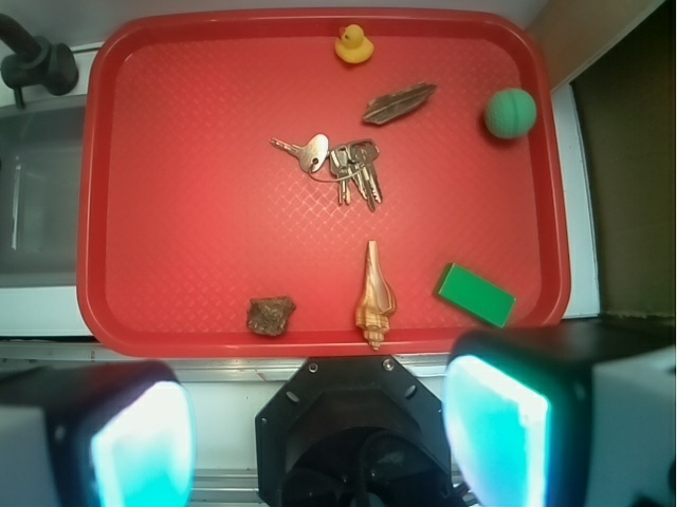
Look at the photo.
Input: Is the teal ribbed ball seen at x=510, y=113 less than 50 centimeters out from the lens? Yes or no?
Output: yes
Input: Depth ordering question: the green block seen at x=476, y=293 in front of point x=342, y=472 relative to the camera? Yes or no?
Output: no
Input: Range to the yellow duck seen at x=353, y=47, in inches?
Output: 11.8 inches
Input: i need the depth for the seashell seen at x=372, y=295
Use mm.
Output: 277 millimeters
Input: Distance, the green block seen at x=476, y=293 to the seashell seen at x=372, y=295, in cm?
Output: 8.6 centimeters
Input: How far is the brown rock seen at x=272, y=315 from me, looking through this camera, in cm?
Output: 26.3 centimeters
